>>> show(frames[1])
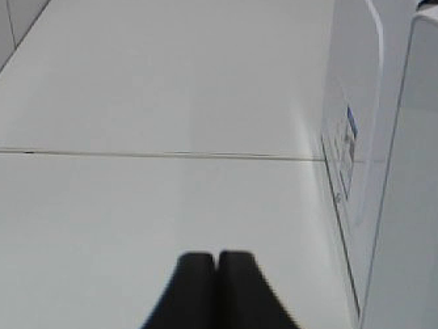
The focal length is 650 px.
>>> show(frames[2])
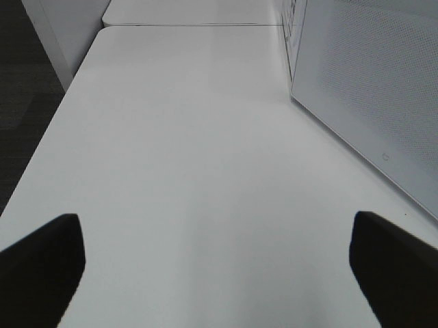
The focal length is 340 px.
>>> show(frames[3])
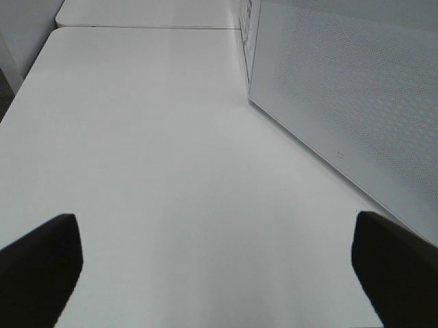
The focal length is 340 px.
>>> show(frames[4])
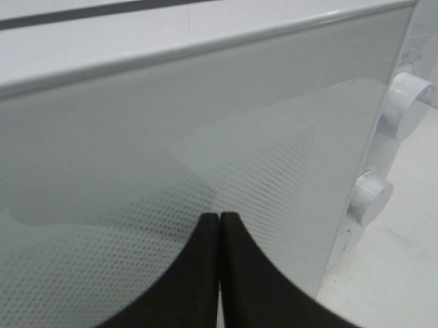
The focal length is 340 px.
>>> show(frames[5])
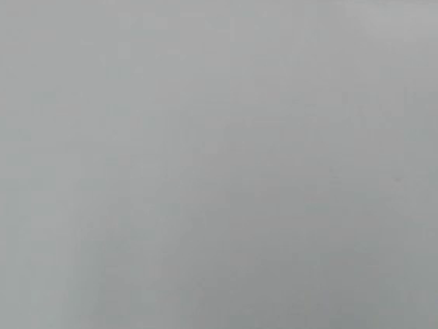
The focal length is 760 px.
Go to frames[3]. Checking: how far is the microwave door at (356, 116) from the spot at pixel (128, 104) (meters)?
0.323 m
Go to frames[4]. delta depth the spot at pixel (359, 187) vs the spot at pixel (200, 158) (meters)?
0.132 m
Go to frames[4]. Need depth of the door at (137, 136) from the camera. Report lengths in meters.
0.094 m
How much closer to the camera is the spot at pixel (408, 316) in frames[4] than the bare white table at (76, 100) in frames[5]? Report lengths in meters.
0.160 m
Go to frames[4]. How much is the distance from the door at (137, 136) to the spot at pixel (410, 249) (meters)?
0.356 m
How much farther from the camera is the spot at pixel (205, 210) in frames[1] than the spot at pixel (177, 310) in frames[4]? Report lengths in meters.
0.498 m
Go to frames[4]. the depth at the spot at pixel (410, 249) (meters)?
0.352 m
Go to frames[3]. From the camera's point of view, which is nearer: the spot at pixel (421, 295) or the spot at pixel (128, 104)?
the spot at pixel (421, 295)
